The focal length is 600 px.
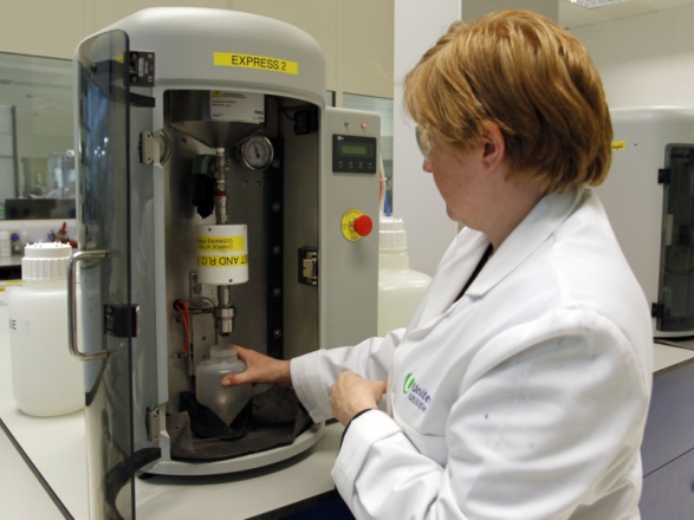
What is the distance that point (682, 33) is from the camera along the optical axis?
5401 millimetres

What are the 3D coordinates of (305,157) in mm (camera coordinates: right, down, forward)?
(-79, -196, 1146)

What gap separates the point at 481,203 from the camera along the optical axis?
0.79 meters

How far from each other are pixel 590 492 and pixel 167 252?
783 mm

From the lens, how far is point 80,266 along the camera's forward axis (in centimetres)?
96

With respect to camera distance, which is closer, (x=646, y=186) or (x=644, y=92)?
(x=646, y=186)

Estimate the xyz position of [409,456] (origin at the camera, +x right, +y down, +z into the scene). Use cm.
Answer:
(8, 25, 75)

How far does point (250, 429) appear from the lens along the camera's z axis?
1.07 m

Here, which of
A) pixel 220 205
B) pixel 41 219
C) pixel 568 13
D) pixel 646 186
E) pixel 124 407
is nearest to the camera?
pixel 124 407

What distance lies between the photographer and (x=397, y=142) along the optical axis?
2.02 m

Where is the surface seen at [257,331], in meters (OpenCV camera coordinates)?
(-0.19, 0.15, 1.23)

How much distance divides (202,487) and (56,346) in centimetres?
45

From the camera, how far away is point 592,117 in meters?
0.73

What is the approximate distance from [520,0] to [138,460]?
1.73m

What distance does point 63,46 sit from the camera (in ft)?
10.5

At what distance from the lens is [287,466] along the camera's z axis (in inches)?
40.2

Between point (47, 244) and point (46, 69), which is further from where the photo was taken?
point (46, 69)

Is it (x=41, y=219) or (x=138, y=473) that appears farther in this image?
(x=41, y=219)

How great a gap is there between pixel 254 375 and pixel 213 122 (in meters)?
0.46

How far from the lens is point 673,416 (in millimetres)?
1685

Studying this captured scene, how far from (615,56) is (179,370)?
5.99 metres

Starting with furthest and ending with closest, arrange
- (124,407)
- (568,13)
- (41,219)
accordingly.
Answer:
(568,13) → (41,219) → (124,407)

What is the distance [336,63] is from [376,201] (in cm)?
321
